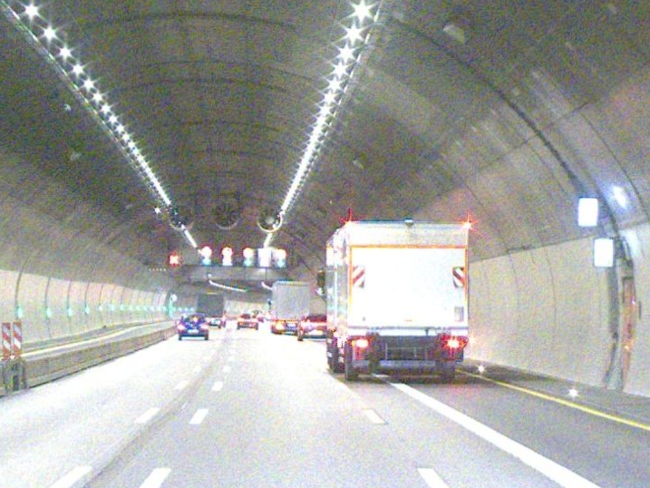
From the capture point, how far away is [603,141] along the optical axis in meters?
56.4

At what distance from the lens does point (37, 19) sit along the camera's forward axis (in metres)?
63.8

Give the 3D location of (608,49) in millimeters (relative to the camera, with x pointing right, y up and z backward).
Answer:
(4315, 2936, -47402)

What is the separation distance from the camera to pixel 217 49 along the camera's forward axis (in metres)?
78.8

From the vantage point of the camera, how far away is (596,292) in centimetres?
6993

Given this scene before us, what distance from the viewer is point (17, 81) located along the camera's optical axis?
72.8 m

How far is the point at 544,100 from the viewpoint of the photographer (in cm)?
5869

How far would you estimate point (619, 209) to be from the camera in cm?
5796

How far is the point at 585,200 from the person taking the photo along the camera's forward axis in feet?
213

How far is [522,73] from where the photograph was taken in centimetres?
5801
